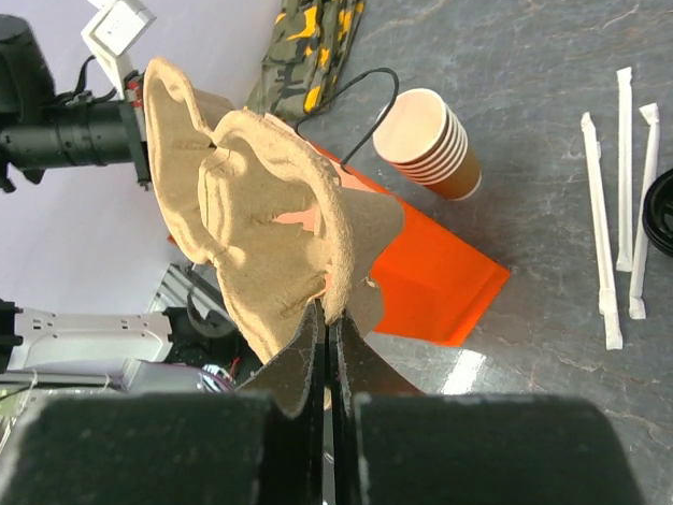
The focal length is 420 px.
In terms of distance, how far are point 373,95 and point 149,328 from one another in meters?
0.523

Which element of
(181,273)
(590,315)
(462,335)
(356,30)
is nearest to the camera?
(590,315)

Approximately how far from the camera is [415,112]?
1.511ft

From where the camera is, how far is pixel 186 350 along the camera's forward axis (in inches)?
25.52

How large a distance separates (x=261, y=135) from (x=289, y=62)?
2.533 feet

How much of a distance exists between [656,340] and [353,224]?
0.431 meters

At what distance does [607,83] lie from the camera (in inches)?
19.65

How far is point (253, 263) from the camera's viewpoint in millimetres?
196

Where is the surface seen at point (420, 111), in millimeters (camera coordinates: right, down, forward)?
(92, -154, 457)

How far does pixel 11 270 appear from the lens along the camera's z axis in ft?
2.450

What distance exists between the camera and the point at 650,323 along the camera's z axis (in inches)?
16.29

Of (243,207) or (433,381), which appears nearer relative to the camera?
(243,207)

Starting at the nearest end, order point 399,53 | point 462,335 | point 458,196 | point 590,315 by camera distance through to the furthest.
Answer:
point 590,315 → point 462,335 → point 458,196 → point 399,53

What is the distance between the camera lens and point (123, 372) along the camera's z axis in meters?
0.937

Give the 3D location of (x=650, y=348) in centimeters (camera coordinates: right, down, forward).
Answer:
(30.9, 9.5, 40.9)

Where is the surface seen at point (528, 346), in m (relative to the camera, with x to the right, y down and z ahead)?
(0.218, 0.107, 0.475)

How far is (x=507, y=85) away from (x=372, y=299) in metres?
0.517

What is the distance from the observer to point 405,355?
561 millimetres

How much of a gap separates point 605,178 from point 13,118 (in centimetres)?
58.7

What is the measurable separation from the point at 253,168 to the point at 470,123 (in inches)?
19.72

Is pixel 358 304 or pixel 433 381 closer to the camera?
pixel 358 304

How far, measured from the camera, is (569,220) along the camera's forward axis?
48.5 centimetres

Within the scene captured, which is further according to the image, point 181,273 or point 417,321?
point 181,273
